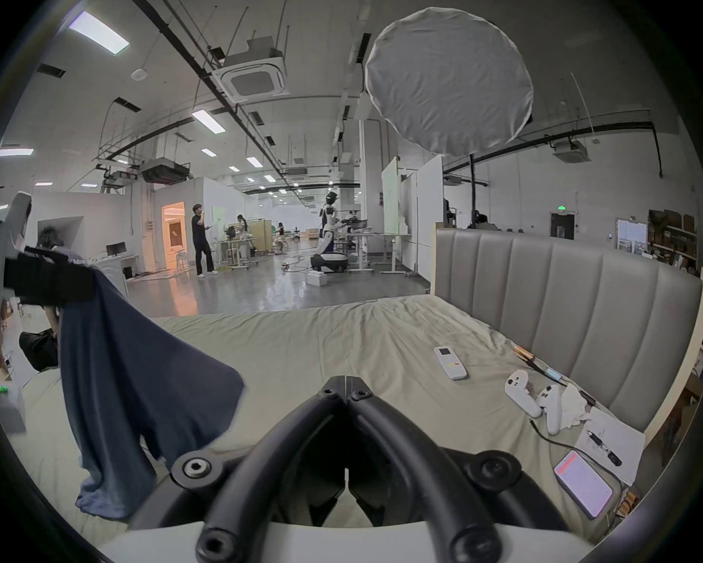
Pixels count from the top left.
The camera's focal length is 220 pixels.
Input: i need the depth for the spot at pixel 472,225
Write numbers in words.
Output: Four feet.
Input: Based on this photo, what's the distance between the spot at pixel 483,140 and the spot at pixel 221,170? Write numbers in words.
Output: Twenty-seven feet.
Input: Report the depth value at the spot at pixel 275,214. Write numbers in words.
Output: Twenty-two feet.
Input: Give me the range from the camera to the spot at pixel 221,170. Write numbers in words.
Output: Twenty feet.
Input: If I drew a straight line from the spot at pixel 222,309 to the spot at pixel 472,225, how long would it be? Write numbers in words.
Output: Nine feet.
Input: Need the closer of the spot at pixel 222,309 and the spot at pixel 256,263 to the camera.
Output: The spot at pixel 222,309.
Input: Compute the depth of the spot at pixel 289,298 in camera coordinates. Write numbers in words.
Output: Nine feet.
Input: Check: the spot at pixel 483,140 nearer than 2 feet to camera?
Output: No.
